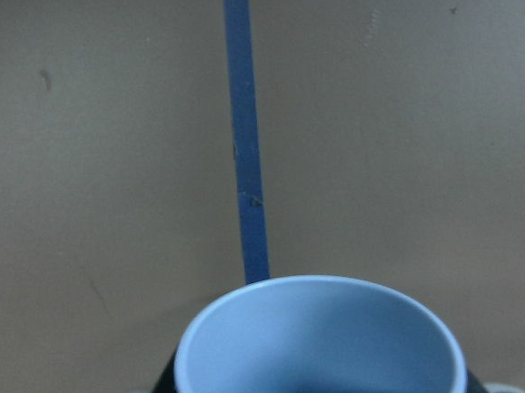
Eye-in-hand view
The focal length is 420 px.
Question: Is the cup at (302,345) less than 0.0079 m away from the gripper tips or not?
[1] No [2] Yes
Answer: 1

